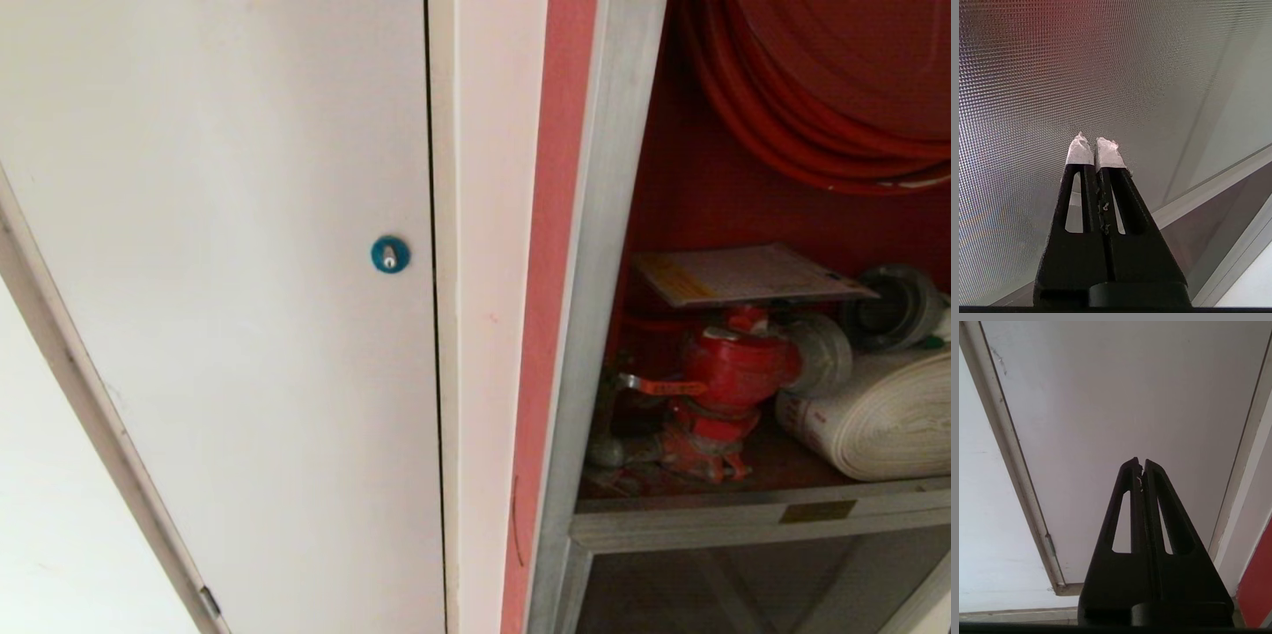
**Question:** The spot at pixel (x=1221, y=255) and the spot at pixel (x=1229, y=293): distance?
a. 16.9 centimeters b. 35.6 centimeters c. 74.9 centimeters d. 157.7 centimeters
**Answer:** a. 16.9 centimeters

**Question:** Are the camera and the spot at pixel (x=1271, y=212) less than 90 centimeters apart?
a. Yes b. No
**Answer:** a. Yes

**Question:** Tell me the distance from the camera to the spot at pixel (x=1251, y=296).
a. 41.2 centimeters b. 68.8 centimeters
**Answer:** b. 68.8 centimeters

